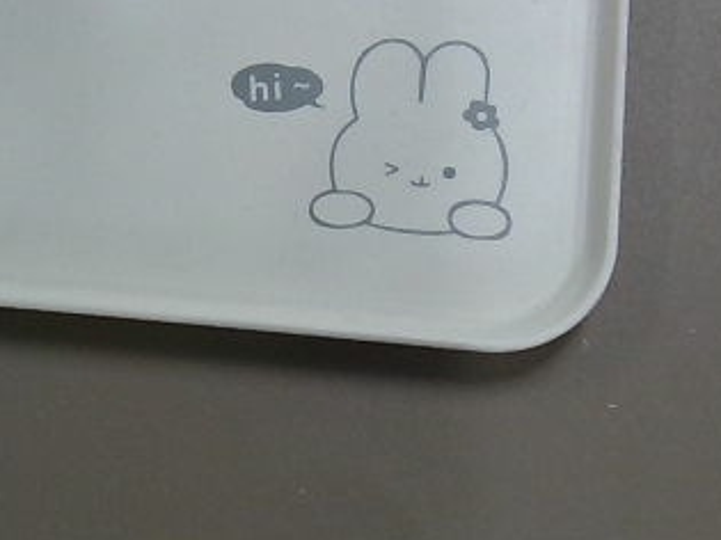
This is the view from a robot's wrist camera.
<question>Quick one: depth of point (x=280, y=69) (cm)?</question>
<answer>33 centimeters.</answer>
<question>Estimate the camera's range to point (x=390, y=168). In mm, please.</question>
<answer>323 millimeters.</answer>
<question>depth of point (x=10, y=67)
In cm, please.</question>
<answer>33 centimeters.</answer>
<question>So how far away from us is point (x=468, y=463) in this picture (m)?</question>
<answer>0.30 meters.</answer>
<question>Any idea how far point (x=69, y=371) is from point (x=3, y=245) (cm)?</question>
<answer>4 centimeters.</answer>
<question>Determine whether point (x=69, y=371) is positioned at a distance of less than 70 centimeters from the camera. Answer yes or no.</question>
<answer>Yes.</answer>
